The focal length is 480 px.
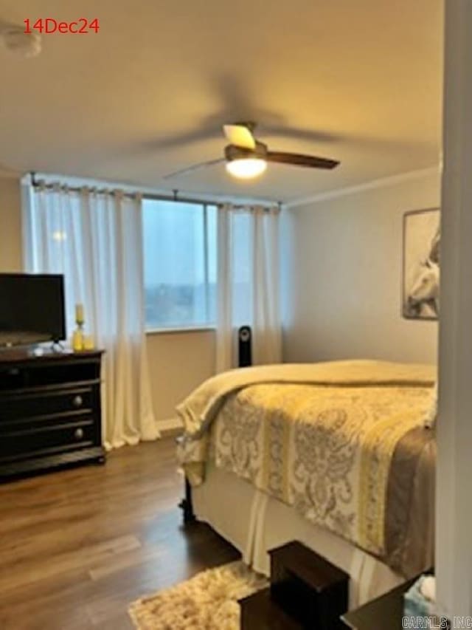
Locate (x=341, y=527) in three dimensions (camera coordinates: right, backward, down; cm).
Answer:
(40, -185, 81)

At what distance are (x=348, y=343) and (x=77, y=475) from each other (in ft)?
9.05

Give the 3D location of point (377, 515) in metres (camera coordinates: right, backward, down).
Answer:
(0.50, -1.70, 0.71)

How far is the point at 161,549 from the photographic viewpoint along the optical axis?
260cm

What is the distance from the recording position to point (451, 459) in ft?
1.71

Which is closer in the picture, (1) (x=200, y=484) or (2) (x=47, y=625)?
(2) (x=47, y=625)

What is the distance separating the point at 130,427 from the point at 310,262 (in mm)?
2510

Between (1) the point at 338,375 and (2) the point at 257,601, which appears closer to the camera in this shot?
(2) the point at 257,601

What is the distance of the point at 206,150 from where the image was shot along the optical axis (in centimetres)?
338

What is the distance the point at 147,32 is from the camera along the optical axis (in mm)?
1845

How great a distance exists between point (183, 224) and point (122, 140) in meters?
1.91

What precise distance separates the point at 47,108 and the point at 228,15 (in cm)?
130

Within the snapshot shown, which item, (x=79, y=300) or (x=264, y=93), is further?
(x=79, y=300)

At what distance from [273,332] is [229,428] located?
9.64ft

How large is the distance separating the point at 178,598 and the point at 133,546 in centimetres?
55

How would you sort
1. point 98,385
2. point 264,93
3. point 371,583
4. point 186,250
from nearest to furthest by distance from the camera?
point 371,583 → point 264,93 → point 98,385 → point 186,250

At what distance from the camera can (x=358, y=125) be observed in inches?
114

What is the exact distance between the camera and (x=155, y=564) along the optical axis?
8.03 ft

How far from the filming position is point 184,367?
502 cm

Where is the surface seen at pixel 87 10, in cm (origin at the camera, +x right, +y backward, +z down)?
(-52, -169, -107)

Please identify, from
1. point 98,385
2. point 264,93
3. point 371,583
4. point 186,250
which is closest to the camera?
point 371,583

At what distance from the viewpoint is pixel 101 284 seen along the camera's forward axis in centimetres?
434

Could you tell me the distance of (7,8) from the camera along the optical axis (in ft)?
5.48
